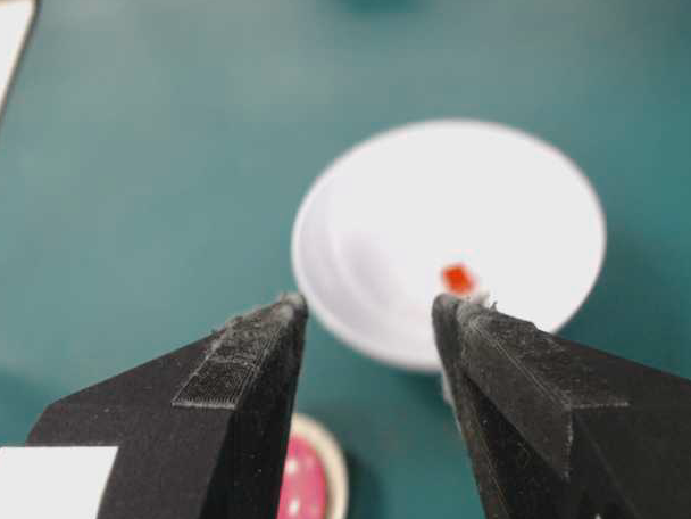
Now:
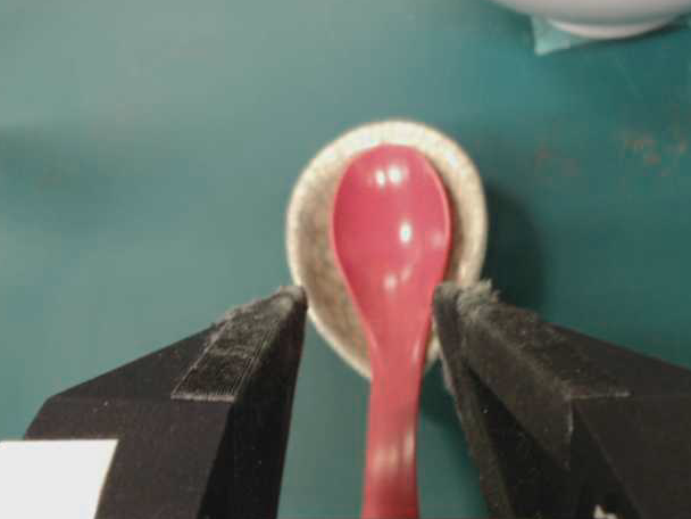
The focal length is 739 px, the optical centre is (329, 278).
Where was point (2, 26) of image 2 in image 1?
out of view
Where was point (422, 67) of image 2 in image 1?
[312, 345]
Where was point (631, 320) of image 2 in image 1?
out of view
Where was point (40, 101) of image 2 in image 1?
[27, 336]
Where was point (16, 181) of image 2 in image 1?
[7, 405]
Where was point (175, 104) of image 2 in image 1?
[133, 352]
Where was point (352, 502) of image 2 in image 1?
out of view
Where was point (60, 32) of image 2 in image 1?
[44, 276]
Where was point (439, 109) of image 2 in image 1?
[321, 381]
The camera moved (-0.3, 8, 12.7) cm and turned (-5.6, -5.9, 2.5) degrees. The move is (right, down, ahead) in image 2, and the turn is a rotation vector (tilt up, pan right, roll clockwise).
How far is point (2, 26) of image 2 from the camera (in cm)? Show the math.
In image 1: out of view, so can't triangulate
Depth by eye ~ 38.1 cm
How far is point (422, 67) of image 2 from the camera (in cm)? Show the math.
In image 1: (312, 345)
Lens distortion: small
Corrected for the turn = (312, 345) rotated by (5.6, 5.9, -2.5) degrees = (390, 272)
Shift in y = 272 - 67 = 205 px
Pixels from centre = 272 - 278 = -6 px
Depth = (focal length * move down - pixels from centre * move ahead) / shift = (739 * 8 - (-6) * 12.7) / 205 = (5912 - (-76.2)) / 205 = 5988.2 / 205 = 29.2 cm
